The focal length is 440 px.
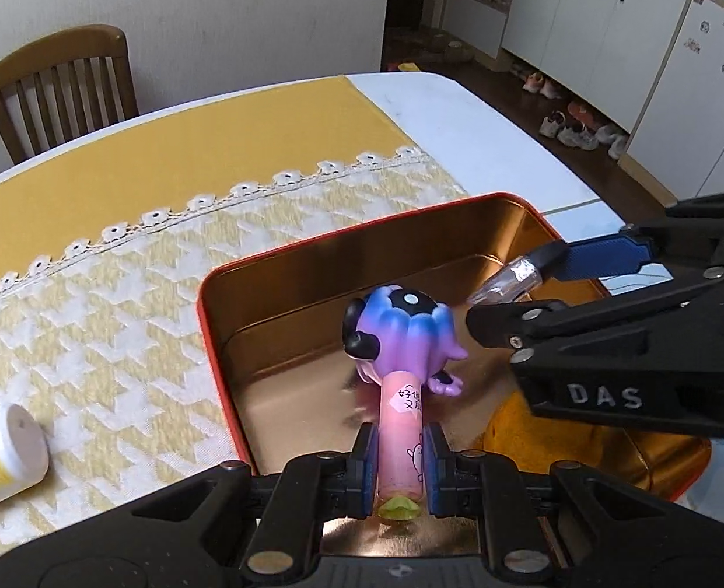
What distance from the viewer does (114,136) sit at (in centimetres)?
37.5

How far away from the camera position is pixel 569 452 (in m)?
0.15

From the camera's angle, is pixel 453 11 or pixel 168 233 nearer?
pixel 168 233

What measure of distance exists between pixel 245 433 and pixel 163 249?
0.15m

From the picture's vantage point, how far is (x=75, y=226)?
296 mm

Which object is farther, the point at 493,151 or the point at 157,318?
the point at 493,151

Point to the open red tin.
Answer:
(210,314)

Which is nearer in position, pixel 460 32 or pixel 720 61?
pixel 720 61

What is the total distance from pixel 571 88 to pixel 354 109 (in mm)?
1975

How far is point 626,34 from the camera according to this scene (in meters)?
1.41

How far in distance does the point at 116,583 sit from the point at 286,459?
0.510 feet

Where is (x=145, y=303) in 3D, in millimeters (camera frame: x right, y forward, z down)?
(-138, 254, 3)

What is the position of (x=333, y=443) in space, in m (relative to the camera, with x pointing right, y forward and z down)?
(-0.015, 0.205, 0.072)

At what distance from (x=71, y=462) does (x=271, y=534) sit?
0.20 m

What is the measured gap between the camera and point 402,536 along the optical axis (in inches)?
6.94

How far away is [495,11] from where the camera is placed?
6.844 ft

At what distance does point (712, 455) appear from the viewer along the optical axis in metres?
0.20

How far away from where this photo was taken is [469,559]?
57mm
